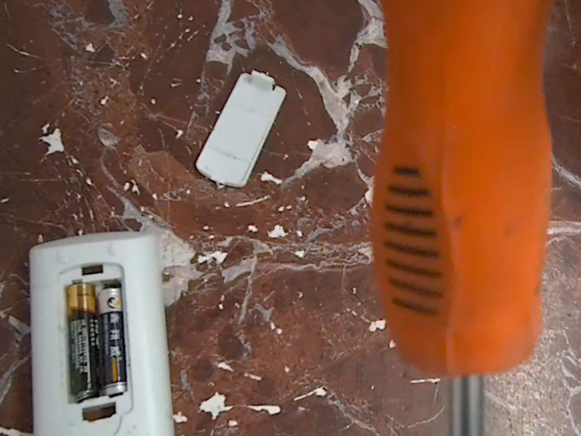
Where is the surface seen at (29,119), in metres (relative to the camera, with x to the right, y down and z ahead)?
(-0.117, -0.044, 0.342)

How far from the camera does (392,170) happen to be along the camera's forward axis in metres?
0.065

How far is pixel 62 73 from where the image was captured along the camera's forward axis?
35.1cm

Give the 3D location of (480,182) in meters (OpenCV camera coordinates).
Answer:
(0.019, -0.003, 0.059)

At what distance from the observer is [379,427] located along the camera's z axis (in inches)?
11.38

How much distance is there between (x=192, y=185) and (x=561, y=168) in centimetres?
20.9

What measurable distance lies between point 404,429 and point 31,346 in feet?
0.550

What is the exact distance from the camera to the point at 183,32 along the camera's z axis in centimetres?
36.3

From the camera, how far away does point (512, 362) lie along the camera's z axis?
0.064 metres

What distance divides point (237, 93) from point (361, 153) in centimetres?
7.1

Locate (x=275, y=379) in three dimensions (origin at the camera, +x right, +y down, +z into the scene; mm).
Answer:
(-4, 72, 298)

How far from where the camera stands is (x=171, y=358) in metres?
0.302

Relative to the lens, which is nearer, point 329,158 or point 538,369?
point 538,369

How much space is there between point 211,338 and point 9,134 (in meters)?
0.133

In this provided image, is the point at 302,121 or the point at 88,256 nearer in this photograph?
the point at 88,256

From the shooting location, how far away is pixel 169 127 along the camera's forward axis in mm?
342

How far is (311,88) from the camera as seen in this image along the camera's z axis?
353 millimetres

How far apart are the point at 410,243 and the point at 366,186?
0.891 feet

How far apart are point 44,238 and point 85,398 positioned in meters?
0.078

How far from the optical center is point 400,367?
0.979 feet

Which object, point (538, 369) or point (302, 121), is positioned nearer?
point (538, 369)
